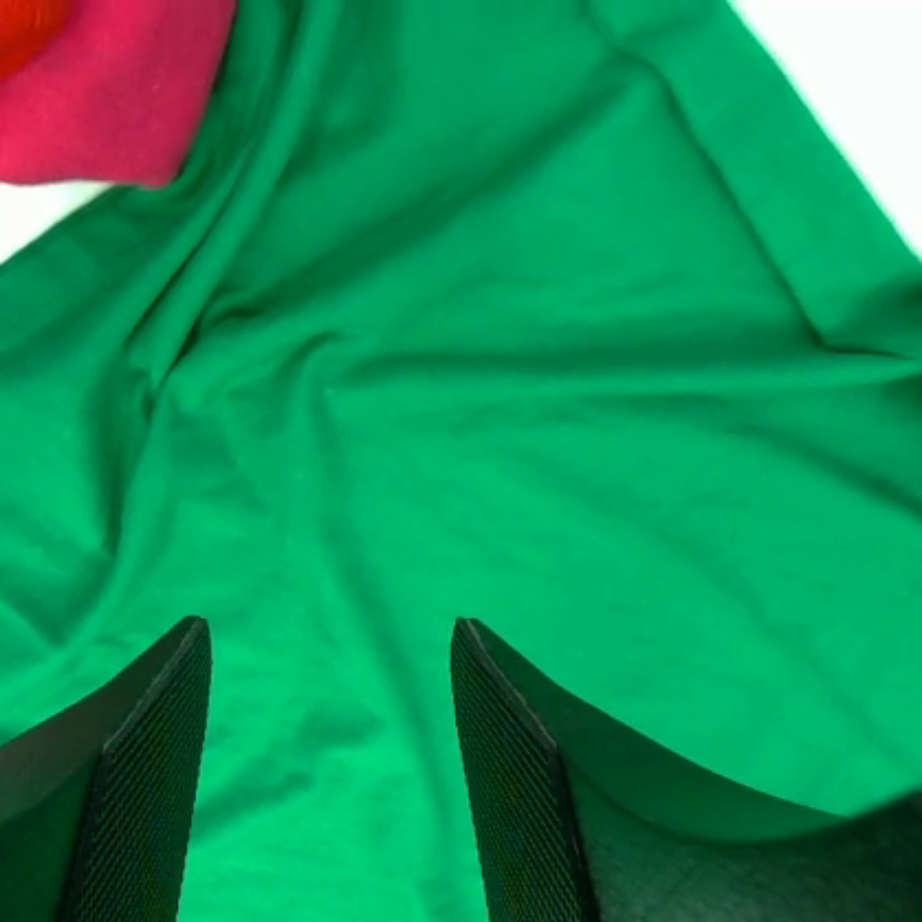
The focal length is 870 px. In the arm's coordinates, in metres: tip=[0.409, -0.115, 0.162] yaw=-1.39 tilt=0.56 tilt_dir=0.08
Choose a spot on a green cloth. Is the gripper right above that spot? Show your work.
Green cloth: pixel (513, 317)
Spot straight below the gripper: (303, 447)
Error right in the image ≈ 0.068 m
Error up in the image ≈ 0.043 m
Image right, in the arm's axes = (cos(yaw), sin(yaw)) = (cos(-1.39), sin(-1.39)) = (0.180, -0.984)
Image up, in the arm's axes = (-sin(yaw), cos(yaw)) = (0.984, 0.180)
Move = error right × image right + error up × image up = 0.068 × (0.180, -0.984) + 0.043 × (0.984, 0.180) = (0.055, -0.059) m
New position = tip + move = (0.409, -0.115) + (0.055, -0.059) = (0.464, -0.174) m
Distance to move = √(0.055² + (-0.059)²) = 0.081 m
Lined up (within 0.02 m)? 0.081 ≥ 0.02, so no
